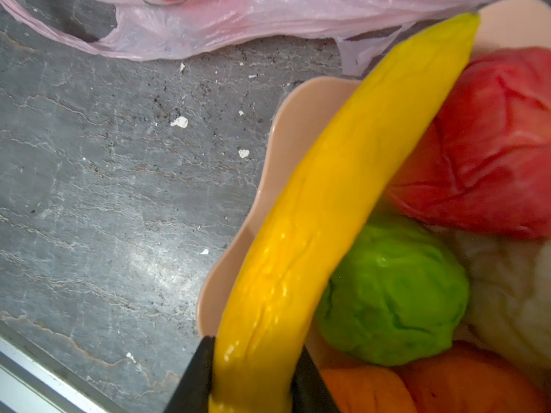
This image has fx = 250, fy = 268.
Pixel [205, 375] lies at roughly 6.9 centimetres from the camera.
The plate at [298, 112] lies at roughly 11.2 centimetres from the camera.
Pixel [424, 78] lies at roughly 7.9 centimetres from the camera.
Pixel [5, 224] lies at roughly 17.6 centimetres from the camera.
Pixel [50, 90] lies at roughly 17.8 centimetres from the camera.
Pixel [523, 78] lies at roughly 8.6 centimetres from the camera.
